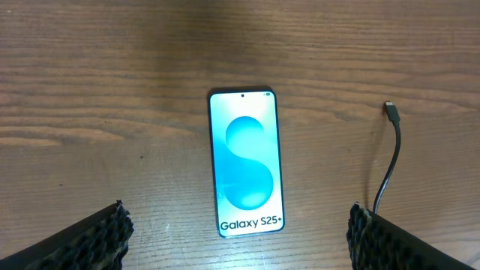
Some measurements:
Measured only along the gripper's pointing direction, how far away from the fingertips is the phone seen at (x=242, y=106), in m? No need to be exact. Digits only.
0.18
